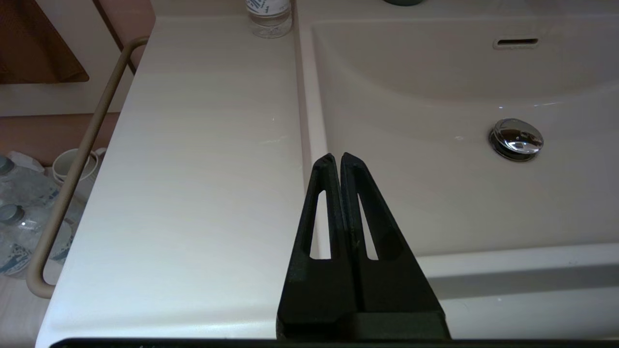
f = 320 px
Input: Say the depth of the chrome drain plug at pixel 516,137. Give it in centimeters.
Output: 45.4 cm
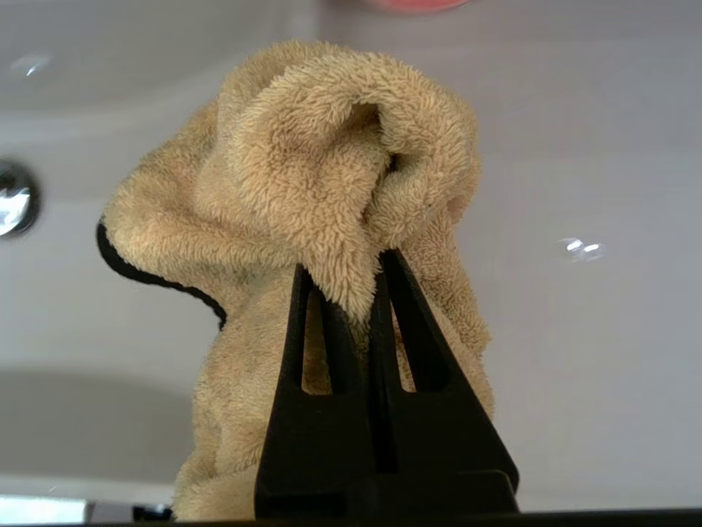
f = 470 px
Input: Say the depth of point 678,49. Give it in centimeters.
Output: 30.0 cm
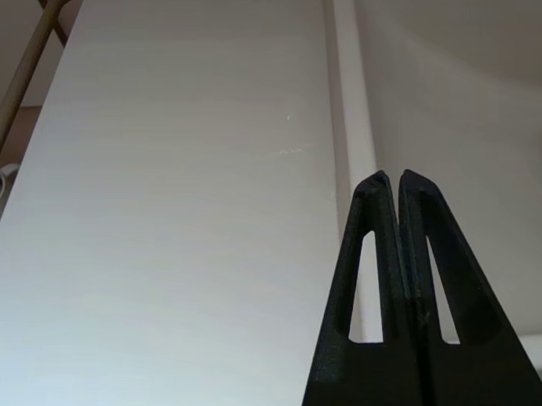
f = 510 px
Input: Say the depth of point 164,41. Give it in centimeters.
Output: 44.4 cm
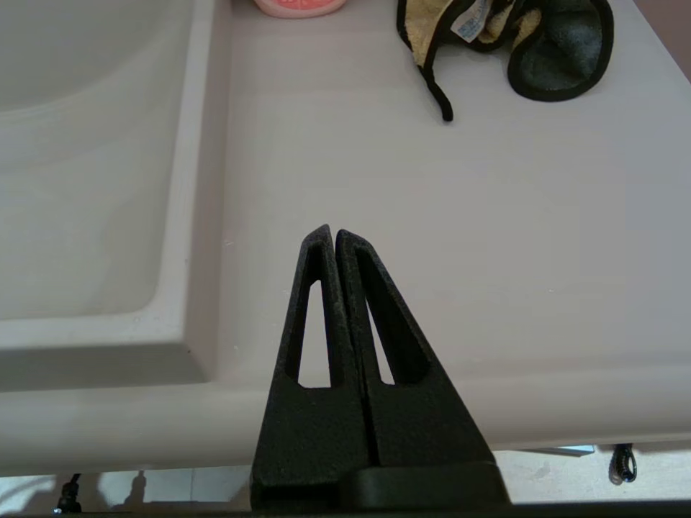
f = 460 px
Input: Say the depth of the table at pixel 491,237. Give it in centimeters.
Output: 29.0 cm
